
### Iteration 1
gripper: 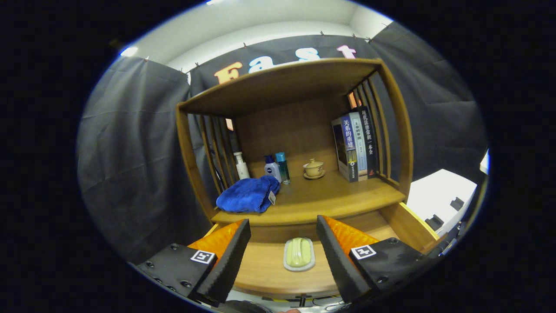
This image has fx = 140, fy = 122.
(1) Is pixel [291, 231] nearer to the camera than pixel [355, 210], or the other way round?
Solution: Looks like pixel [355, 210].
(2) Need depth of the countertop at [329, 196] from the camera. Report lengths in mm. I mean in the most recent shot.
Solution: It's roughly 396 mm from the lens.
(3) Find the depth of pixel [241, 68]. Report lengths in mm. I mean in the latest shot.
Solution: About 1035 mm from the camera.

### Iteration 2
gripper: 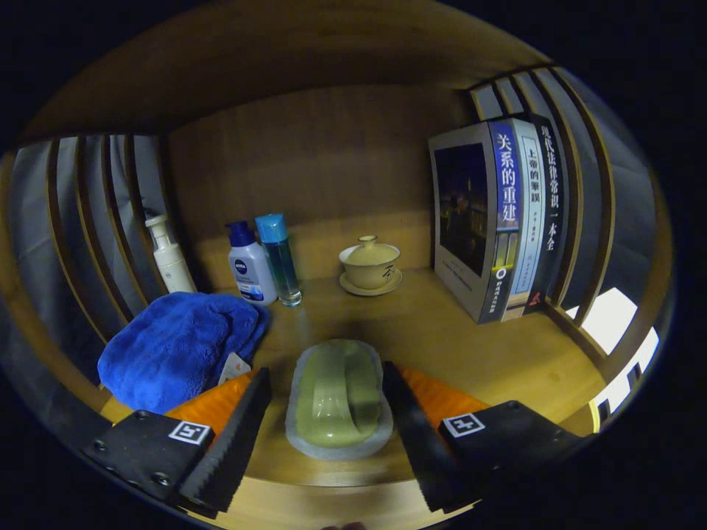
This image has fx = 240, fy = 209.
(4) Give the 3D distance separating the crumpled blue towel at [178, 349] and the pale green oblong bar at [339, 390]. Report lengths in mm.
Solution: Somewhere around 144 mm.
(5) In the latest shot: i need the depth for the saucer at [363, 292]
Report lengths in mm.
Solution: Estimated at 330 mm.

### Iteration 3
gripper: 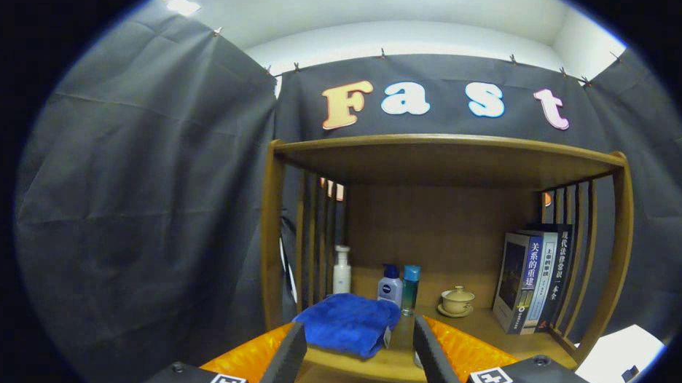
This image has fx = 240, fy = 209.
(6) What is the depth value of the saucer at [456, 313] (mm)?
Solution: Roughly 450 mm.
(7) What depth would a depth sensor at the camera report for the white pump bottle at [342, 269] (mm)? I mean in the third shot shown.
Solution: It's roughly 559 mm from the lens.
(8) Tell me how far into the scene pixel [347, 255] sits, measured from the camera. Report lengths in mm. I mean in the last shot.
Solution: Depth: 573 mm.

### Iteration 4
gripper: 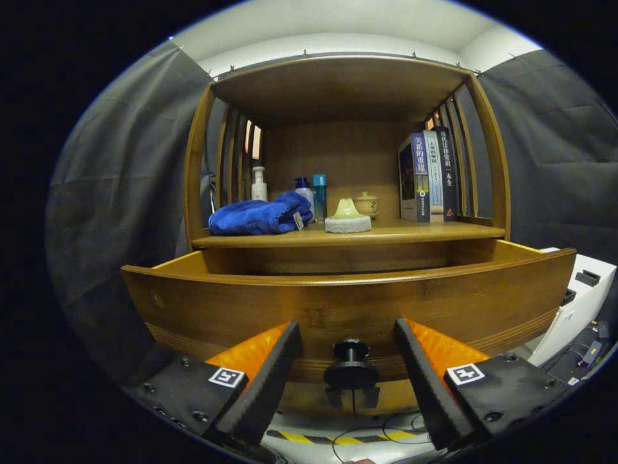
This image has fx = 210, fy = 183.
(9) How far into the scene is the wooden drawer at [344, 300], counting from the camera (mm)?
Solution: The wooden drawer at [344, 300] sits about 139 mm away.
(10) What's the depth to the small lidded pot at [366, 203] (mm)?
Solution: I'd say 544 mm.

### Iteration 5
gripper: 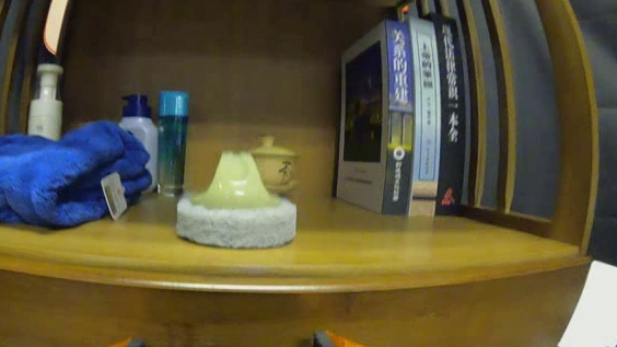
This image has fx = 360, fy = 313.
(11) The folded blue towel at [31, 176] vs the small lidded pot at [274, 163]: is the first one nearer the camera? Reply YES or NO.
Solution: YES.
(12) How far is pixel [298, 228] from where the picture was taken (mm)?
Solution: About 276 mm.
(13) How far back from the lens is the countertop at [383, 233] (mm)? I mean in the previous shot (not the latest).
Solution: That's 297 mm.
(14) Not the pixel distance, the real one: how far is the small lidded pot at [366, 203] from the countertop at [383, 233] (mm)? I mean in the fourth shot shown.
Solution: Straight line: 266 mm.
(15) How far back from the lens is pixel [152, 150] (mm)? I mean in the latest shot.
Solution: The depth is 418 mm.
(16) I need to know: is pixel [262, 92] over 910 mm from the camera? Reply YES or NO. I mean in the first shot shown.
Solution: NO.
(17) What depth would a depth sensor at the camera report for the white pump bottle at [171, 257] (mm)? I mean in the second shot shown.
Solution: Somewhere near 280 mm.
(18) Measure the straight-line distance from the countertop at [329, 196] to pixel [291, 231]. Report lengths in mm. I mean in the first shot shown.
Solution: Somewhere around 178 mm.
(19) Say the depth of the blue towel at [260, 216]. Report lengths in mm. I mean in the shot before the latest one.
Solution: I'd say 358 mm.
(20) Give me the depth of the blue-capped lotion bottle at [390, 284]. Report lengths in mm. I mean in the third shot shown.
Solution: Around 528 mm.
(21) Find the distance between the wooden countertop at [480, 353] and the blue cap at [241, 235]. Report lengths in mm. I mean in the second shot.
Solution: About 334 mm, straight-line.
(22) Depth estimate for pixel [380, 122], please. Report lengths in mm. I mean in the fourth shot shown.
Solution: It's about 596 mm away.
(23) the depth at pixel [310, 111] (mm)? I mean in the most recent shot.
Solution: Maybe 554 mm.
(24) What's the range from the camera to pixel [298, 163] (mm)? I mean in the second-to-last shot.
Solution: 664 mm from the camera.
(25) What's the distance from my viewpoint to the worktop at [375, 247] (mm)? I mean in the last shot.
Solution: I'd say 230 mm.
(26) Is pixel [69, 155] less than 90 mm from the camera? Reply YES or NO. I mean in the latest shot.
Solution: NO.
